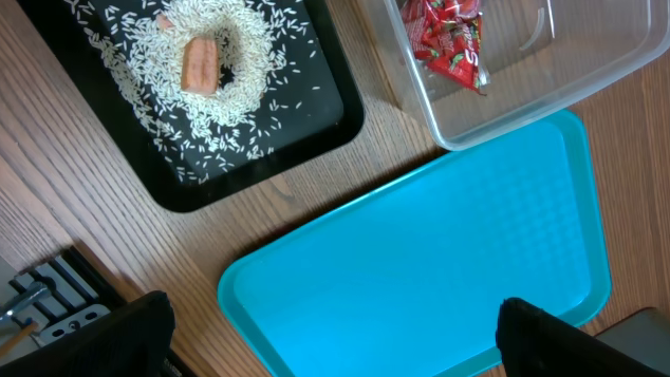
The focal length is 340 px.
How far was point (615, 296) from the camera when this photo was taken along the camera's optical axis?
0.455m

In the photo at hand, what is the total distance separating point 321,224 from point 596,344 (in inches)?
11.38

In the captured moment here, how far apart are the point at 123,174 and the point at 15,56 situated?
113 mm

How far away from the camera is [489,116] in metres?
0.338

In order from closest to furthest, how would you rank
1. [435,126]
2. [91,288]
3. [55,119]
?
[435,126] → [55,119] → [91,288]

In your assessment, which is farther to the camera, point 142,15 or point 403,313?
point 403,313

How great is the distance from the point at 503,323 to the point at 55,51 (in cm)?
31.8

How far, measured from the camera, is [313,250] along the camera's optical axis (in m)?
0.358

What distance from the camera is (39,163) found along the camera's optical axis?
0.291m

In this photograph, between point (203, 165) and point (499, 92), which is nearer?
point (203, 165)

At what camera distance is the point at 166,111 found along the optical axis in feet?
0.945

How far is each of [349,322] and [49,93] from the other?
0.361 metres

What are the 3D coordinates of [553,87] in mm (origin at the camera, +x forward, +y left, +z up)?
(337, -217, 101)

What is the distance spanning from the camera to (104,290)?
0.328 metres

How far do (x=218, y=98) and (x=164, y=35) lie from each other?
0.061 metres

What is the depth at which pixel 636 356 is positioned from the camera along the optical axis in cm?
43.6

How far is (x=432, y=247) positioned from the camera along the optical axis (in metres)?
0.379

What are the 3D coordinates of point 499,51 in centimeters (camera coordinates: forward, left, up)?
(31.7, -15.3, 12.8)

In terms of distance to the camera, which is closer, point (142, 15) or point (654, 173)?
point (142, 15)

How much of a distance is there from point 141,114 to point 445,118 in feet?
0.895

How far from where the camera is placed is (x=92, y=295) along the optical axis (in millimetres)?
316

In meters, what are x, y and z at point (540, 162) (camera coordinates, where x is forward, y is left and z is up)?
(0.362, -0.219, 0.028)

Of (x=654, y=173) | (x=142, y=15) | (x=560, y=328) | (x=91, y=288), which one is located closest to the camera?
(x=560, y=328)
